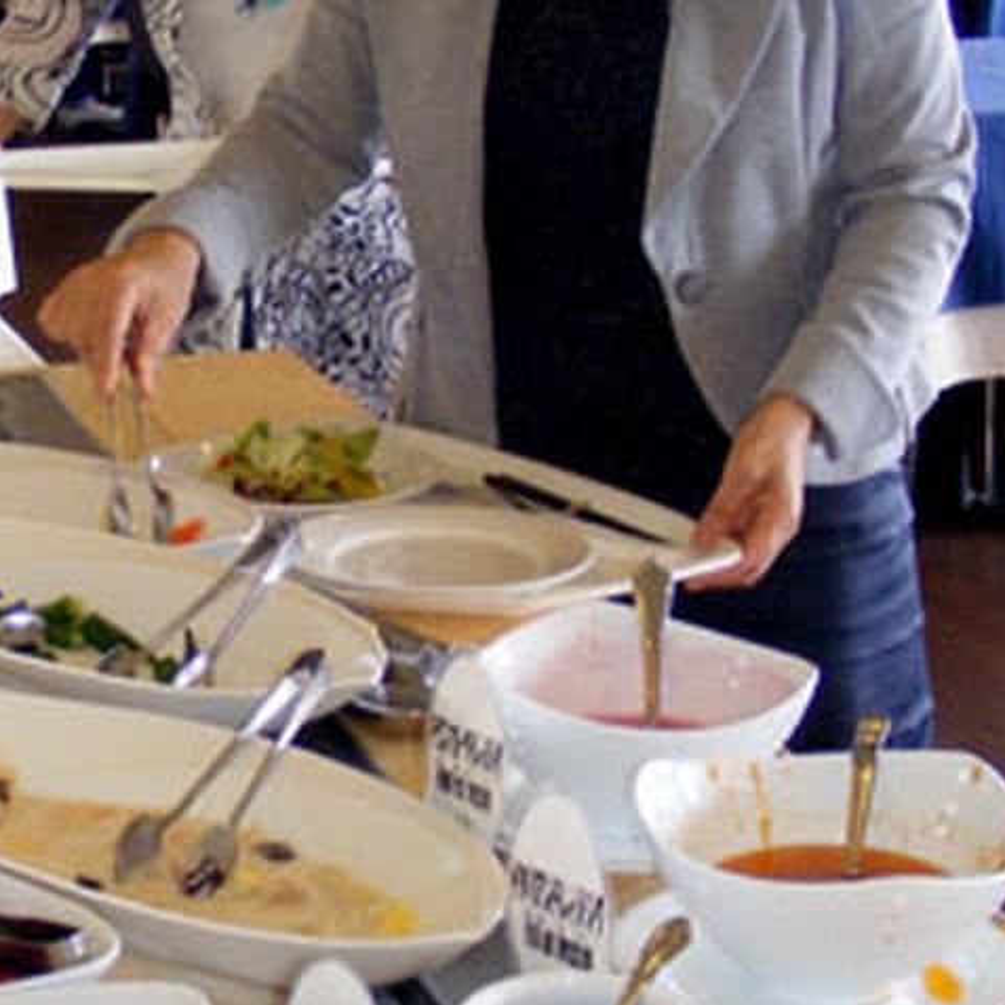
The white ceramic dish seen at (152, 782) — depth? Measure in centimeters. 211.2 centimeters
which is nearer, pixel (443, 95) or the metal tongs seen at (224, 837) The metal tongs seen at (224, 837)
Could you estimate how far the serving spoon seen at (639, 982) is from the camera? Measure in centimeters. 171.4 centimeters
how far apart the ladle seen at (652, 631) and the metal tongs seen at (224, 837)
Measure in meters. 0.284 meters
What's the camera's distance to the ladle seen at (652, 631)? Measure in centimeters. 212.2 centimeters
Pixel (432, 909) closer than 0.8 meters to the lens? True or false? False
